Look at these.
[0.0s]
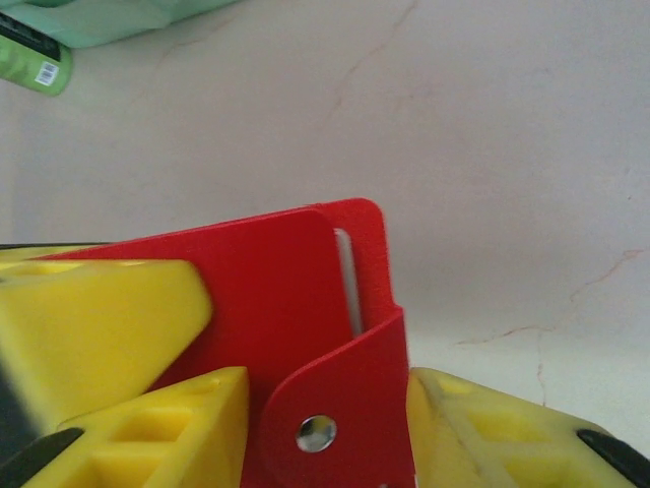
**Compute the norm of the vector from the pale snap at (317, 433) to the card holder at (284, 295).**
33 millimetres

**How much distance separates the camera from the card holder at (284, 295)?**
91 millimetres

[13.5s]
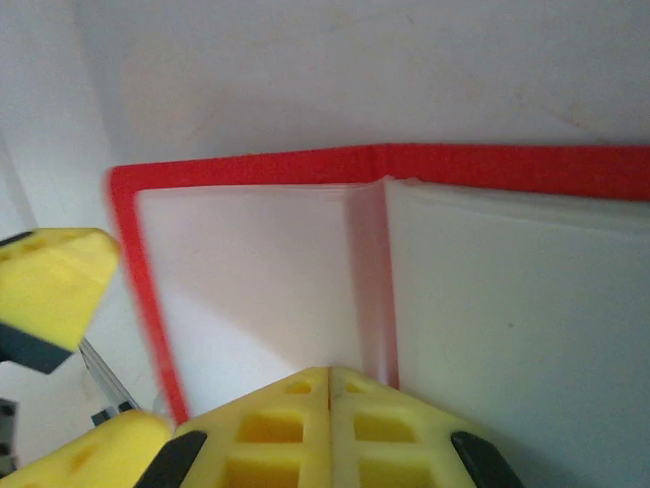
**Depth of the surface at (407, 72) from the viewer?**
67 millimetres

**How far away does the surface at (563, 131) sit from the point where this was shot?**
53 millimetres

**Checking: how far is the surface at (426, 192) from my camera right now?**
66 millimetres

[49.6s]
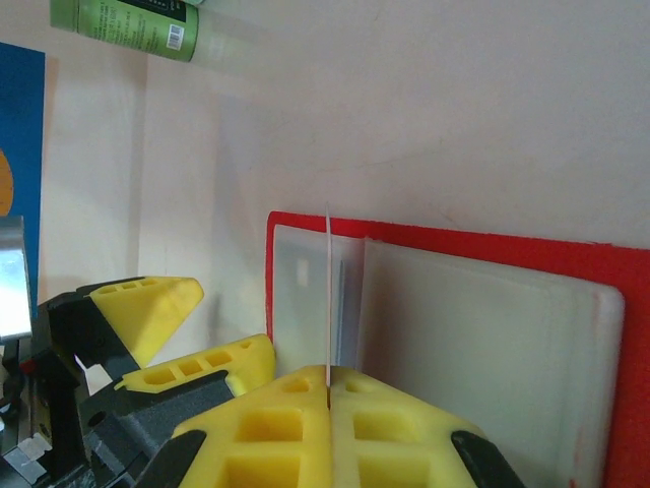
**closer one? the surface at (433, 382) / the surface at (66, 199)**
The surface at (433, 382)

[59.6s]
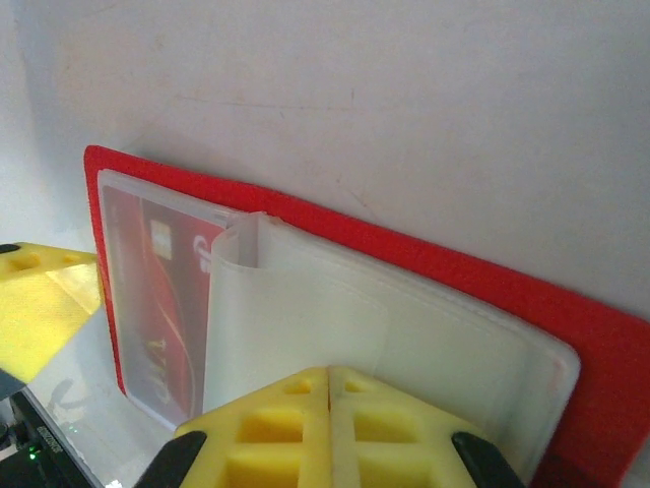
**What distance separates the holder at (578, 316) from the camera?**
60 millimetres

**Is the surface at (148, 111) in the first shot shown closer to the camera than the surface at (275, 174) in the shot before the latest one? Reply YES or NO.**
NO

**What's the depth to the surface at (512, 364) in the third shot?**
92 millimetres

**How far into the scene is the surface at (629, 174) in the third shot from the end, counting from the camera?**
48 millimetres

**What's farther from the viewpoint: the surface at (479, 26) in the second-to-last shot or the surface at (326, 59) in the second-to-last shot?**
The surface at (326, 59) in the second-to-last shot

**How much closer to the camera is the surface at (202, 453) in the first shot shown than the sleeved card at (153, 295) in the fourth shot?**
65 millimetres

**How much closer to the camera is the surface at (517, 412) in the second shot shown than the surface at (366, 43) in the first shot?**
162 millimetres

